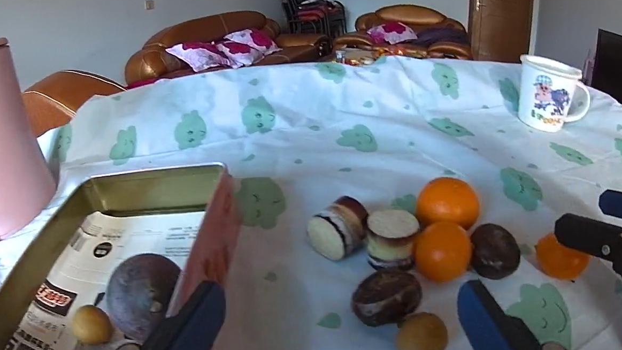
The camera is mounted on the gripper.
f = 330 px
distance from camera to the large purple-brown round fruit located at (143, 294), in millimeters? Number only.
131

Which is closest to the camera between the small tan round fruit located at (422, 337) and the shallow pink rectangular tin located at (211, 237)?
small tan round fruit

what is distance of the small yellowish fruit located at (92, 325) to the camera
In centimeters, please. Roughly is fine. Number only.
14

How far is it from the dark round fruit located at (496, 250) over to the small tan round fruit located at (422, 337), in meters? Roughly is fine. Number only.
0.08

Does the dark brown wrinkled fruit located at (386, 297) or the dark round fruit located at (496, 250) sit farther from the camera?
dark round fruit

